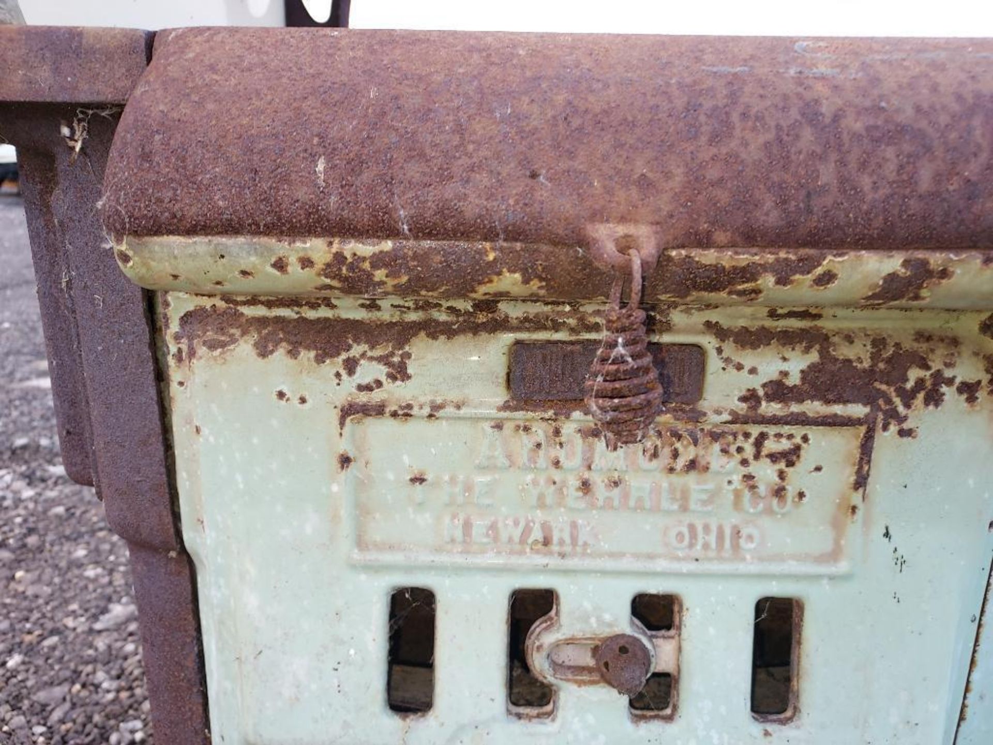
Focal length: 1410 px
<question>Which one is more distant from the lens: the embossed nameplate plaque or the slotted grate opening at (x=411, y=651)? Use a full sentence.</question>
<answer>Comparing the embossed nameplate plaque with the slotted grate opening at (x=411, y=651), the object at greater depth is the slotted grate opening.</answer>
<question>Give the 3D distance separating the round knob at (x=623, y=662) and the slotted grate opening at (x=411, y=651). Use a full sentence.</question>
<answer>A straight line from the round knob at (x=623, y=662) to the slotted grate opening at (x=411, y=651) would be 142 millimeters long.</answer>
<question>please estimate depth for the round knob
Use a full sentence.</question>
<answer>The distance between the lens and the round knob is 512 millimeters.</answer>
